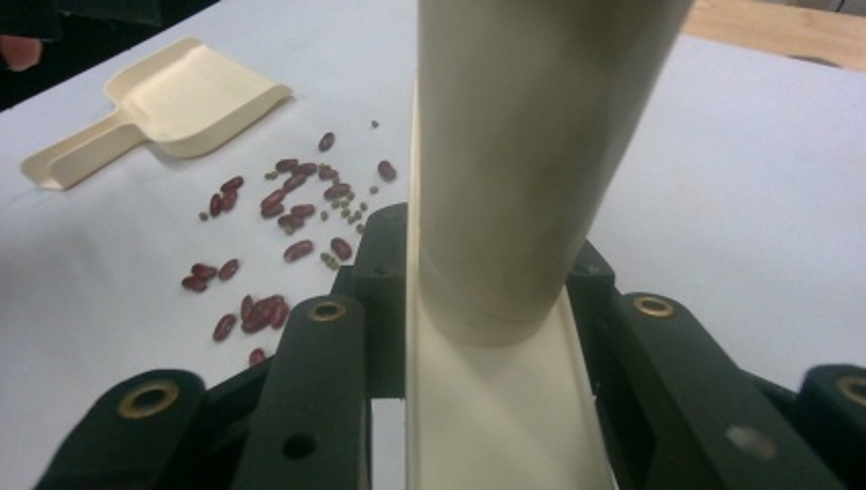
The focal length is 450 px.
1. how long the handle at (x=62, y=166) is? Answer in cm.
approximately 8.2 cm
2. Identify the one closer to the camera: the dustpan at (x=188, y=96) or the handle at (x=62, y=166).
the handle
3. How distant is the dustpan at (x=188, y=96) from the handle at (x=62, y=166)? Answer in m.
approximately 0.111 m
